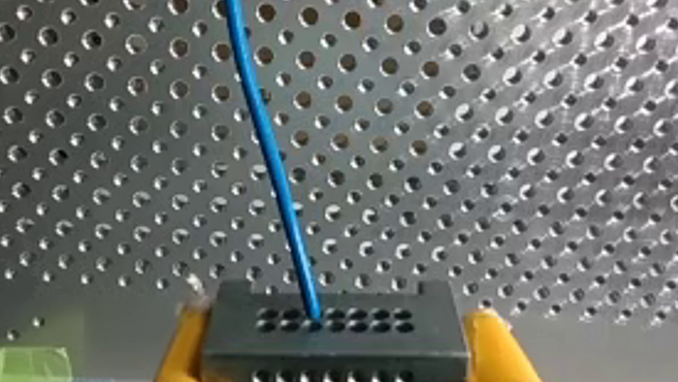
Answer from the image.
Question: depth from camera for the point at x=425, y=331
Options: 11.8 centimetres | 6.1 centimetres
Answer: 11.8 centimetres

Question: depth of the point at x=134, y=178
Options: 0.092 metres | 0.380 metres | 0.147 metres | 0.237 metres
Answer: 0.380 metres

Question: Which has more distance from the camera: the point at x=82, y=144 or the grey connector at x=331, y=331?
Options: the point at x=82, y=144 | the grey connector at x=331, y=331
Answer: the point at x=82, y=144

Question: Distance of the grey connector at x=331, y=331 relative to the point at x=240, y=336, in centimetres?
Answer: 1.5 centimetres

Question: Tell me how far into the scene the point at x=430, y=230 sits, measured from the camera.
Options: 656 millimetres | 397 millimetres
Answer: 397 millimetres

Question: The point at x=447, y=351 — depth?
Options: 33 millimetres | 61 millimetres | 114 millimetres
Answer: 114 millimetres

